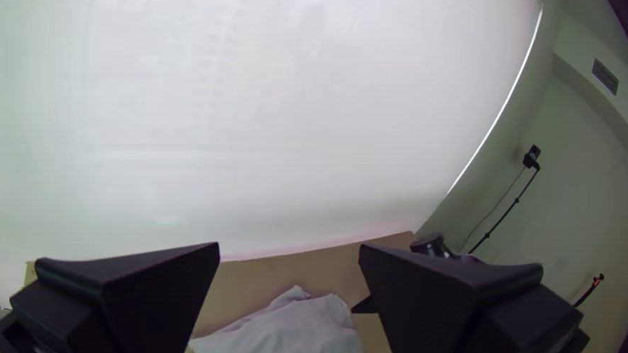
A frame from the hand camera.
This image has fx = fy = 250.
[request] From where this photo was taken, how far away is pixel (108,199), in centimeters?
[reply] 30.8
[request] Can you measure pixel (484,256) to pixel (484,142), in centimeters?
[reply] 125.0
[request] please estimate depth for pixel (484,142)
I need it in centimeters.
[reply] 88.0
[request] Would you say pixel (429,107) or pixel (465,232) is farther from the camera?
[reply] pixel (465,232)
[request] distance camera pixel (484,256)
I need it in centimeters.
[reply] 159.2
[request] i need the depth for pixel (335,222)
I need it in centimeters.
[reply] 68.4
